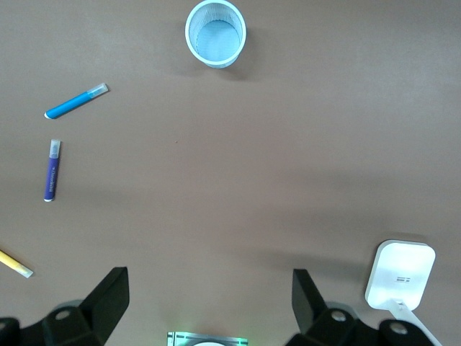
Operator: Which is more close to camera, the pale blue cup near x=215, y=33 or the white box near x=400, y=274?
Robot: pale blue cup
